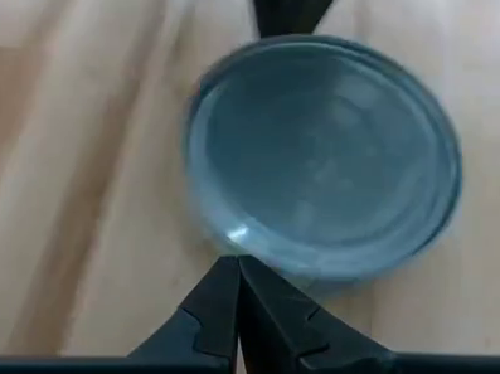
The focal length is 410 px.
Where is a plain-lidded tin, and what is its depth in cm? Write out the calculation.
Pixel: (324, 153)
Edge pixels: (185, 140), (460, 174)
Apparent span = √((460 - 185)² + (174 - 140)²) = 277 px
Actual span ≈ 8.4 cm
Depth = focal length · actual span / apparent span = 410 · 8.4 / 277 = 12.4 cm
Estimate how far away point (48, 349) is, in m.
0.13
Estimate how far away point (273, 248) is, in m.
0.12
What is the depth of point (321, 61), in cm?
13.5
